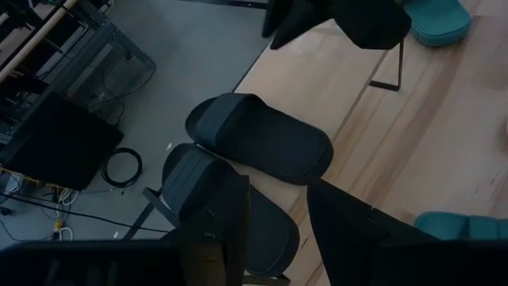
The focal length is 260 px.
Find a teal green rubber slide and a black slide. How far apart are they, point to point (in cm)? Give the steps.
Teal green rubber slide: pixel (447, 226), depth ≈ 32.9 cm
Black slide: pixel (271, 153), depth ≈ 35.3 cm
Difference in the image plane ≈ 24.5 cm
Depth difference = 35.3 - 32.9 = 2.4 cm
Distance = √(difference in the image plane² + depth difference²) = √(24.5² + 2.4²) = 24.6 cm
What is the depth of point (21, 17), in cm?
185.6
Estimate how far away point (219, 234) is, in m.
0.060
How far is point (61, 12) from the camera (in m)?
1.840
